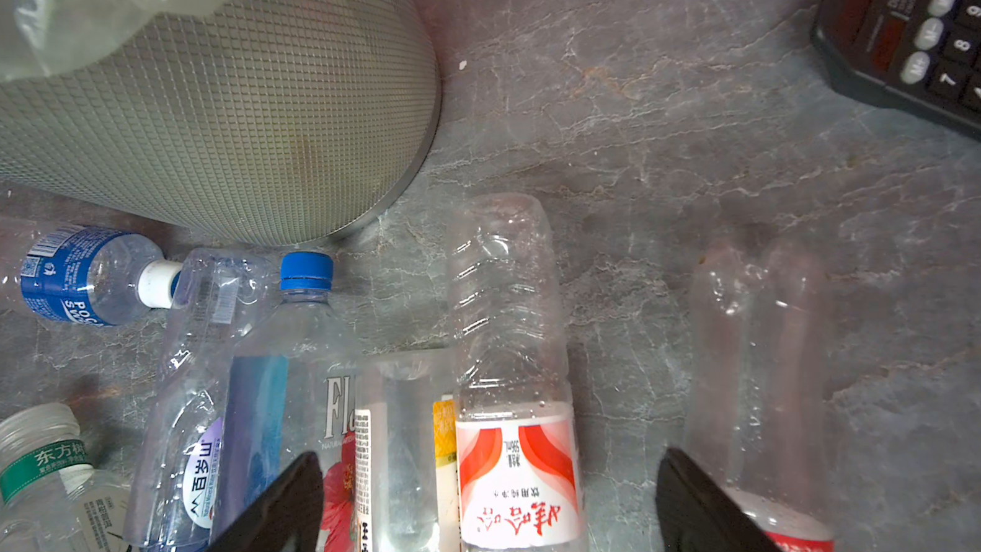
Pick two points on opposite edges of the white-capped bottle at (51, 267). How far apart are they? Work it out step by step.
Physical size ≈ 6.0 cm
Opposite edges: (45, 317), (57, 222)
Apparent size = √((57 - 45)² + (317 - 222)²) = 96 px
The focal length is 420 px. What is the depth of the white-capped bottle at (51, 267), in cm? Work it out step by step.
Depth = focal length · physical size / apparent size = 420 · 6.0 / 96 = 26.2 cm
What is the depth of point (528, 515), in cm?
18.5
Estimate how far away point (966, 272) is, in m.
0.225
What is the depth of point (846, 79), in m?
0.243
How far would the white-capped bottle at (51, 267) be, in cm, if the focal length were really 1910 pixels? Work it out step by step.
Depth = focal length · physical size / apparent size = 1910 · 6.0 / 96 = 119.4 cm
